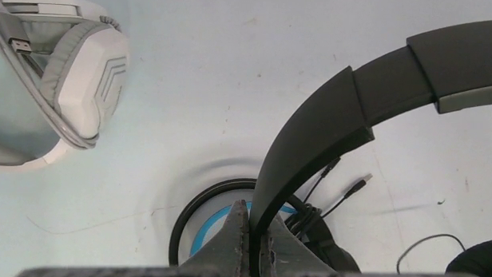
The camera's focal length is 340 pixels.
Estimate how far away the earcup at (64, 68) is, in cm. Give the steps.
True size ≈ 8.7 cm
Edge pixels: (46, 99), (92, 21)
Apparent size = sqrt((92 - 46)^2 + (99 - 21)^2) = 91 px
Distance from the camera = focal length * true size / apparent size = 340 * 8.7 / 91 = 32.5 cm
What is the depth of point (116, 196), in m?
0.401
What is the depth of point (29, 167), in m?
0.348
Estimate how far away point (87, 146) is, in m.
0.353
